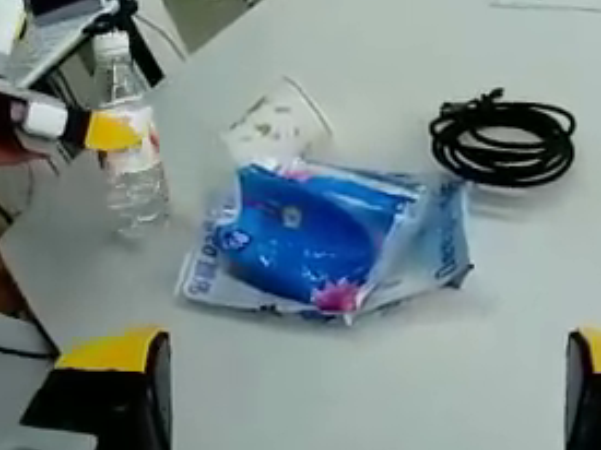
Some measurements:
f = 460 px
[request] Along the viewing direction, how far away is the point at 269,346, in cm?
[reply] 29.4 centimeters
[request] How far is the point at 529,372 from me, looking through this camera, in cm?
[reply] 21.6 centimeters
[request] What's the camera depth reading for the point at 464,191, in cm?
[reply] 28.5 centimeters
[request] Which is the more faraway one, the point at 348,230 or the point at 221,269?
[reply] the point at 221,269
